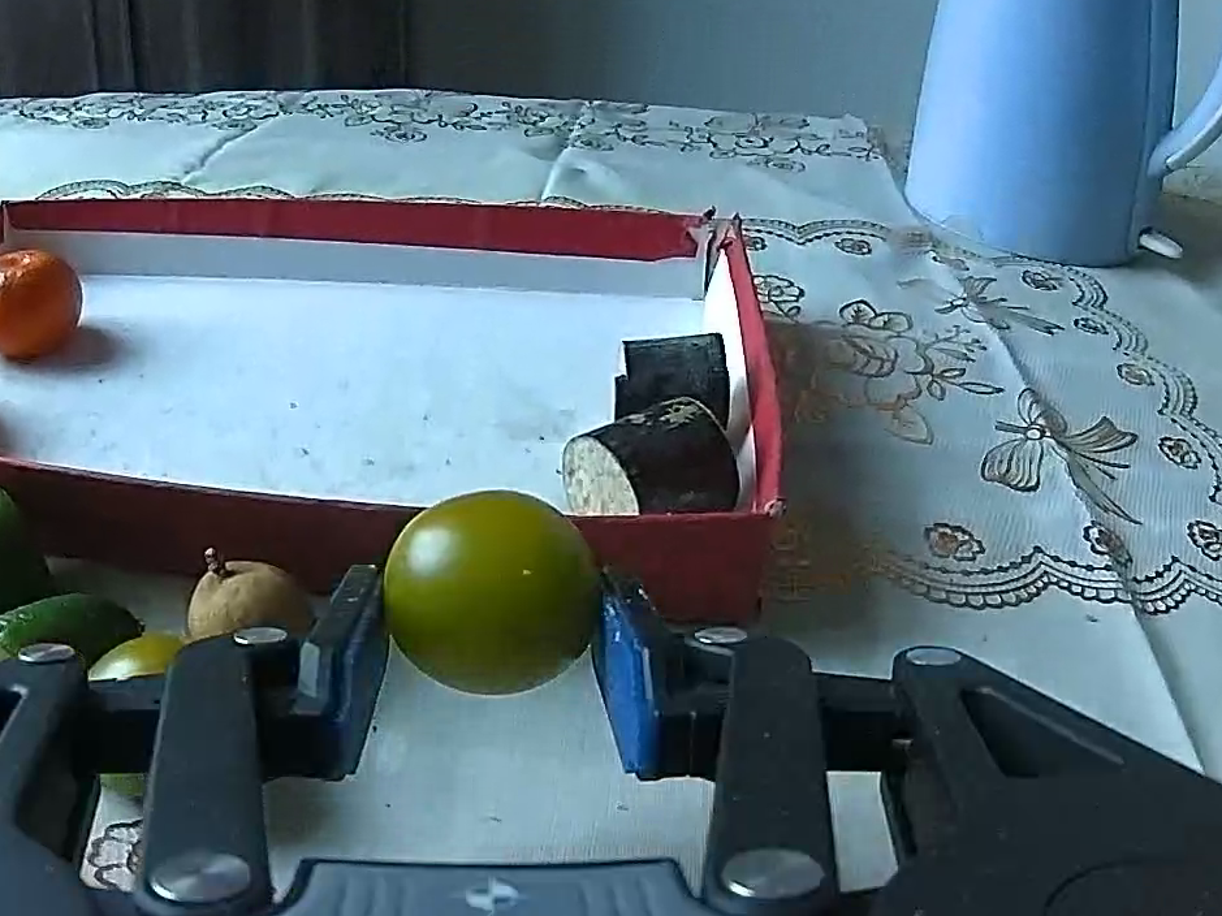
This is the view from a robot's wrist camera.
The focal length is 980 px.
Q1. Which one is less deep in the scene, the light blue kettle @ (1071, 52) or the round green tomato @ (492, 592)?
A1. round green tomato

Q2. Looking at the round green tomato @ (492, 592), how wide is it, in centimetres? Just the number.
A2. 2.9

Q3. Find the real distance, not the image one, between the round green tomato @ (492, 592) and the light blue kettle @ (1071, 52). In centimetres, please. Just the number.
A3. 45.0

